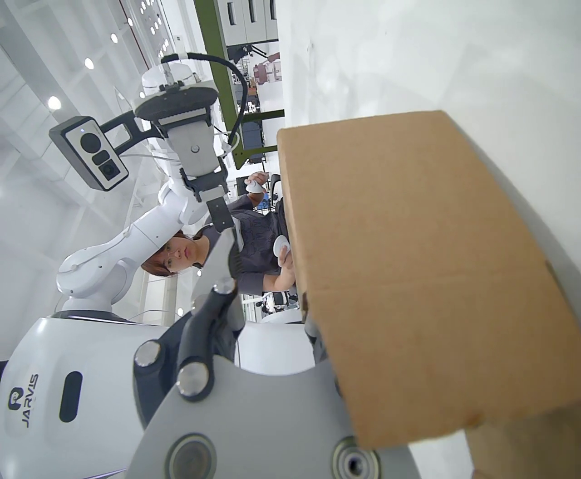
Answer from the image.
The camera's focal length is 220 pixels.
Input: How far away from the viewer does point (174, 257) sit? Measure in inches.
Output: about 33.4in
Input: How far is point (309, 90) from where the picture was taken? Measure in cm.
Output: about 28.5cm
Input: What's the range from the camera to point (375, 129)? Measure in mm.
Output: about 94mm
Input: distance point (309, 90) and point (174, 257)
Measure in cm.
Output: about 79.9cm
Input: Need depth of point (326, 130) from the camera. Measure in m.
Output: about 0.094m
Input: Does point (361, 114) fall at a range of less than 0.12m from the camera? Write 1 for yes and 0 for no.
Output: 0
